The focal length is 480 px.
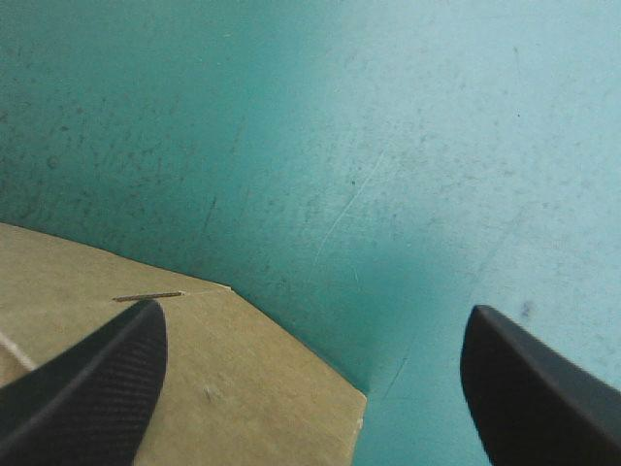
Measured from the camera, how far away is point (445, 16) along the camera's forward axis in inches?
11.04

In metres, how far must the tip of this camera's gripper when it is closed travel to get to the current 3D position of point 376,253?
0.165

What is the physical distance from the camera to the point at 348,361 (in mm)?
283

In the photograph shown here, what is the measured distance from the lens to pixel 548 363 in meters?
0.091

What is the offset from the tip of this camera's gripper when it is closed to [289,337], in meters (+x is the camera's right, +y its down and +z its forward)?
(-0.013, 0.042, 0.159)

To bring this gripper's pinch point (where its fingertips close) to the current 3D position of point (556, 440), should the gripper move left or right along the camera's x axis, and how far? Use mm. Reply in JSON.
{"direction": "right", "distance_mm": 40}

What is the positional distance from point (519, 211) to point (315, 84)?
13.9 centimetres

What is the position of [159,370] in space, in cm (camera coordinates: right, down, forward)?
(-3.6, 3.9, 11.7)

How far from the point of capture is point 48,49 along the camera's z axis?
12.80 inches

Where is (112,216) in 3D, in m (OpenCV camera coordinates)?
(-0.128, 0.004, 0.312)

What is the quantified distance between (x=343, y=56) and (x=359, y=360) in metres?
0.181

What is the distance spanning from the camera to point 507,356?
0.321 ft

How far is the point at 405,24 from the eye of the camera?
28.4cm

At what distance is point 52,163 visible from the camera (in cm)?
32.1

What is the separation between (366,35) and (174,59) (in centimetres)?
12.3

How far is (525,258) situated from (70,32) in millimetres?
320

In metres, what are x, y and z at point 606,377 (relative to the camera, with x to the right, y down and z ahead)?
(0.159, 0.089, 0.258)

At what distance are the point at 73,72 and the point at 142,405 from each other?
0.917ft

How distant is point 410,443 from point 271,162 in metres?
0.182

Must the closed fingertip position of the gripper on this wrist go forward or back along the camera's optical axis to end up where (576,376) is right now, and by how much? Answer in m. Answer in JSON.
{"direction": "back", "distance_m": 0.036}

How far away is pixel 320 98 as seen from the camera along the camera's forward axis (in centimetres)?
29.2

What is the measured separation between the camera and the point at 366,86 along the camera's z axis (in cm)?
28.7
